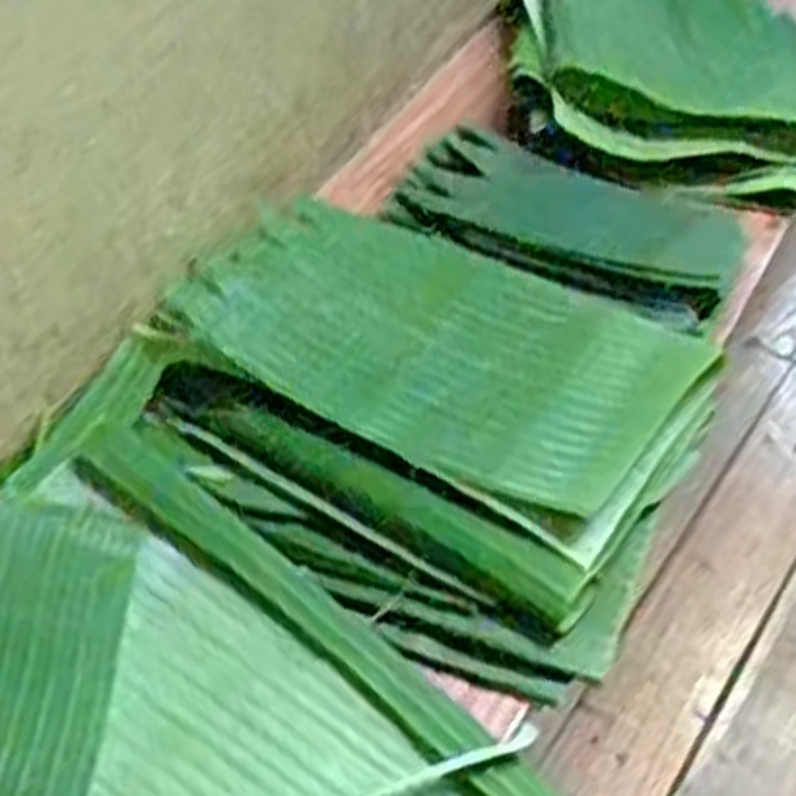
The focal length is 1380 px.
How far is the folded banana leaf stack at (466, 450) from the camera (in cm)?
80.5
